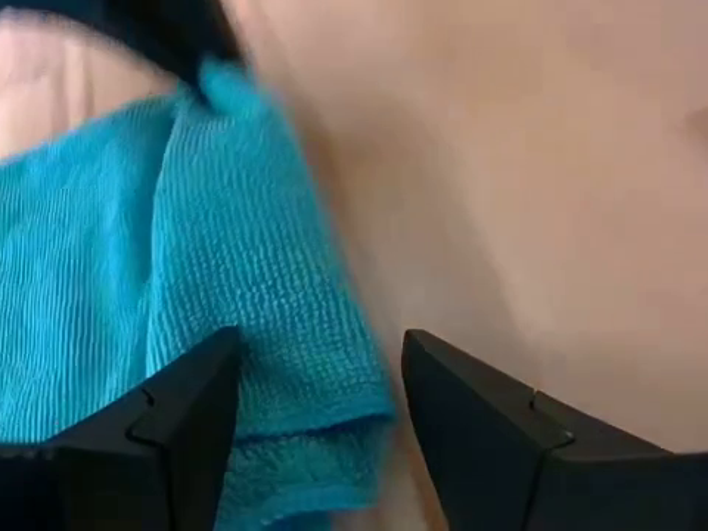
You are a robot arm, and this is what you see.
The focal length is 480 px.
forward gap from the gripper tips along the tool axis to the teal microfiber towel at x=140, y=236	47 mm
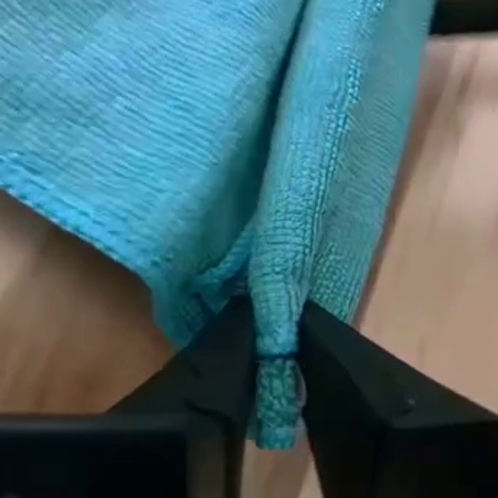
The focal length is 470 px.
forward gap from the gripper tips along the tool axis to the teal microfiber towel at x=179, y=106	20 mm
